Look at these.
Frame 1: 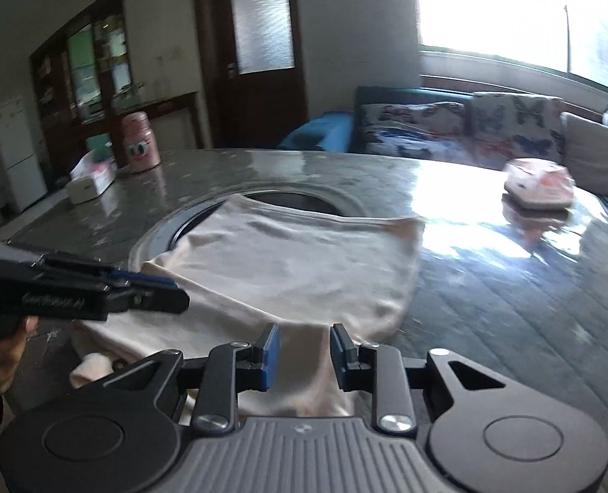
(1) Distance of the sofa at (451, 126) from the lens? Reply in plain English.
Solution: Roughly 1.566 metres from the viewpoint.
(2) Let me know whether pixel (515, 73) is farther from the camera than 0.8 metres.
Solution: Yes
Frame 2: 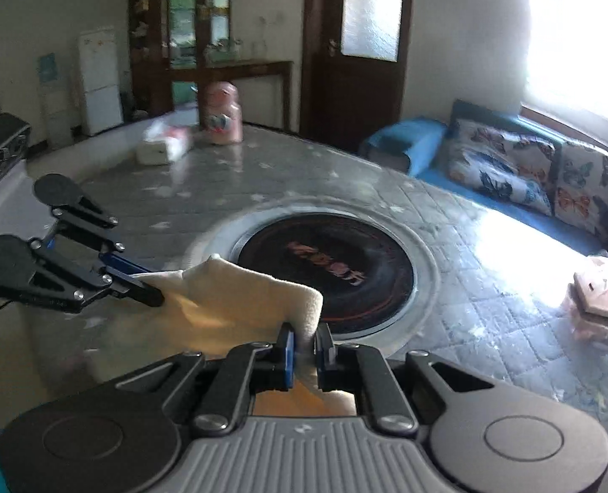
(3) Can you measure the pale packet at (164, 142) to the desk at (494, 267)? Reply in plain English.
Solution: ~0.663 metres
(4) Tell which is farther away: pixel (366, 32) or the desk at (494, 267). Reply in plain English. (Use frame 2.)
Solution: Pixel (366, 32) is more distant.
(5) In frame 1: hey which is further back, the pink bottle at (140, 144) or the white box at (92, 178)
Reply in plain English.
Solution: It would be the pink bottle.
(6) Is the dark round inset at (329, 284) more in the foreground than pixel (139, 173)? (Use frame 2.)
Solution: Yes
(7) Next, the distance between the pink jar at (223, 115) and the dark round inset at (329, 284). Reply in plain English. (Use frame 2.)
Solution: It comes to 0.533 metres.
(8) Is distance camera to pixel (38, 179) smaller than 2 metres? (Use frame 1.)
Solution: No
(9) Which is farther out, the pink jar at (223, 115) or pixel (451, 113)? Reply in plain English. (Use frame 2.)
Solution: It's pixel (451, 113).
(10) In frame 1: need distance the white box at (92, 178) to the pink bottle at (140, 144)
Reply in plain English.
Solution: I get 0.159 metres.
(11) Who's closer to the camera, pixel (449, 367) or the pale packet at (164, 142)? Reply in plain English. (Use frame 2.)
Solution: Going with pixel (449, 367).
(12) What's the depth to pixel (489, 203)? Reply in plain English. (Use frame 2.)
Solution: The camera is 1.250 metres from pixel (489, 203).
